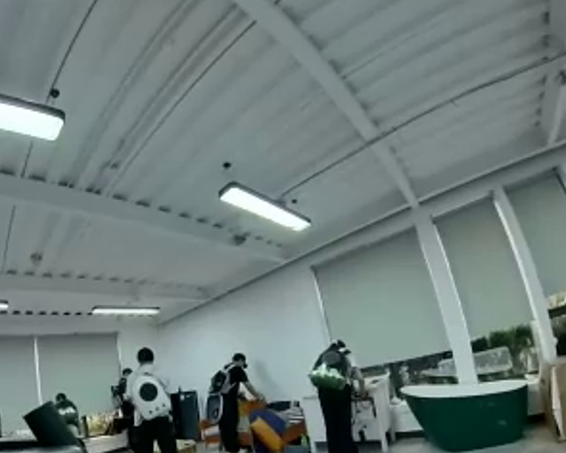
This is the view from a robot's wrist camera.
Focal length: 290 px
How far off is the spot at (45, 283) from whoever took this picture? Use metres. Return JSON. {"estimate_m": 2.77}
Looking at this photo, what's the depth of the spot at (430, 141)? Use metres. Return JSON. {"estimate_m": 2.70}
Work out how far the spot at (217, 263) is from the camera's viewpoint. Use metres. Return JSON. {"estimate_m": 3.99}
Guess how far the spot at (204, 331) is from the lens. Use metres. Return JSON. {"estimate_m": 4.69}
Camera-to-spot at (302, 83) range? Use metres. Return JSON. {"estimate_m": 1.90}
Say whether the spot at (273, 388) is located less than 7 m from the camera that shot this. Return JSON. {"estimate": true}
